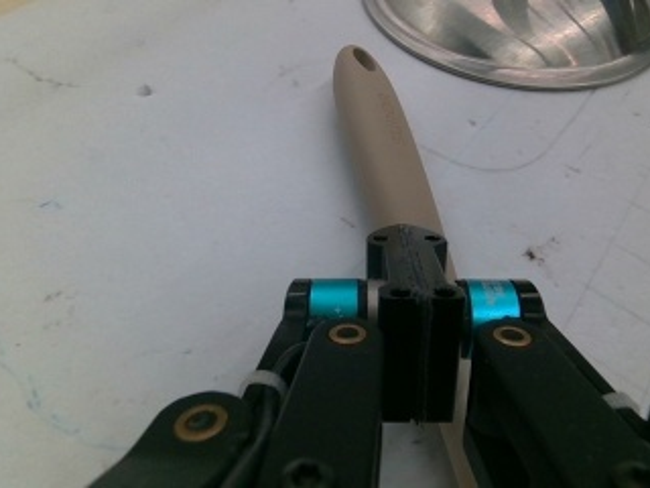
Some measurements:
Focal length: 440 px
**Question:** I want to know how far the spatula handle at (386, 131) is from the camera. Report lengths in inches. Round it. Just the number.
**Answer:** 5

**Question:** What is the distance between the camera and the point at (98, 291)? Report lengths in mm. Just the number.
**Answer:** 131

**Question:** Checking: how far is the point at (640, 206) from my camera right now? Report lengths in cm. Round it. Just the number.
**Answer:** 14

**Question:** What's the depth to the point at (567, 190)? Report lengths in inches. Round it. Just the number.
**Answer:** 6

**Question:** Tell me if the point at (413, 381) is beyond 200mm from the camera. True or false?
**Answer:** False

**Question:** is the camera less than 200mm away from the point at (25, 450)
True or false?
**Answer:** True

